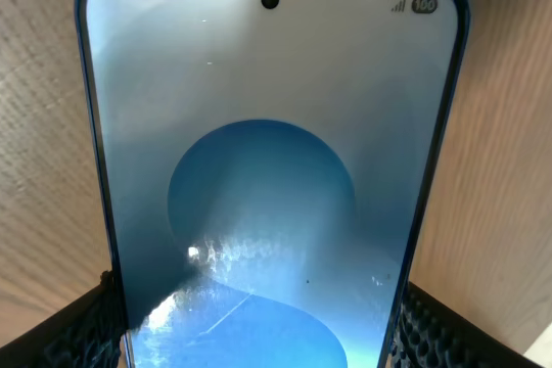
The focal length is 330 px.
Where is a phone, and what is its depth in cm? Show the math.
Position in the image: (269, 101)
Edge pixels: (100, 184), (429, 184)
Apparent size = 429 - 100 = 329 px
Physical size ~ 7.7 cm
Distance = focal length * physical size / apparent size = 330 * 7.7 / 329 = 7.7 cm
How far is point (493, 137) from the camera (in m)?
0.202
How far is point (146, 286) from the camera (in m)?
0.087
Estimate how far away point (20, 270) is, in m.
0.169
